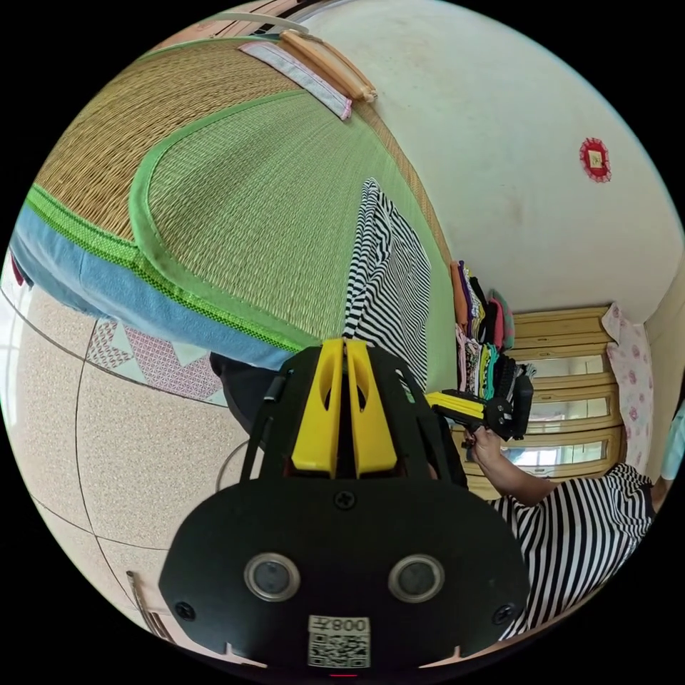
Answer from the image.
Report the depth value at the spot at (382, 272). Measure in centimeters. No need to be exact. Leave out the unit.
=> 37
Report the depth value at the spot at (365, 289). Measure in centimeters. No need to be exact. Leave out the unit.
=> 32
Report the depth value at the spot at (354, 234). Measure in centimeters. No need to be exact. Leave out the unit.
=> 36
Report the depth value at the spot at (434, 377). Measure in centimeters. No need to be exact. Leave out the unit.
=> 69
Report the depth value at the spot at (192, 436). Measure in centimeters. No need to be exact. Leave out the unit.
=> 66
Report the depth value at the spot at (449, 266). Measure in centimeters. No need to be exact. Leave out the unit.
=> 131
